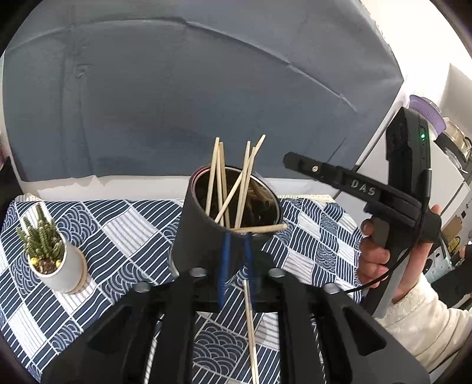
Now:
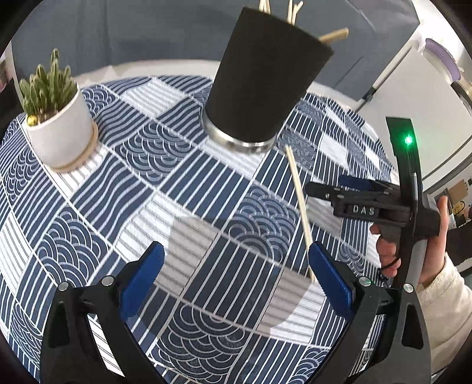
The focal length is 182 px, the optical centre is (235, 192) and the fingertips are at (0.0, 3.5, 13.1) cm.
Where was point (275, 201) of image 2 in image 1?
[226, 333]
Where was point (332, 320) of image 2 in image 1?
out of view
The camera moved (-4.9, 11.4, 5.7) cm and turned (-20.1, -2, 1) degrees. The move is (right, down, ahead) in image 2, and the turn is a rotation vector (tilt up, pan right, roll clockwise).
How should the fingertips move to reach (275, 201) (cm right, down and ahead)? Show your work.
In image 1: (226, 333)
Lens distortion: too large to triangulate
Estimated depth ≈ 21.2 cm
Right of the camera = (x - centre x) × depth / focal length = (275 - 235) × 21.2 / 182 = 4.7 cm
Down from the camera = (y - centre y) × depth / focal length = (201 - 192) × 21.2 / 182 = 1.0 cm
From the fingertips = (right, down, depth) - fingertips = (4.7, 1.0, 21.2) - (0.0, 3.5, 13.1) = (4.7, -2.5, 8.1) cm
Between the fingers? no
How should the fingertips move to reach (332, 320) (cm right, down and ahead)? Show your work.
In image 1: out of view, so can't triangulate
Estimated depth ≈ 16.2 cm
Right of the camera ≈ 12.2 cm
Down from the camera ≈ 16.0 cm
From the fingertips = (right, down, depth) - fingertips = (12.2, 16.0, 16.2) - (0.0, 3.5, 13.1) = (12.2, 12.5, 3.1) cm
Between the fingers? no
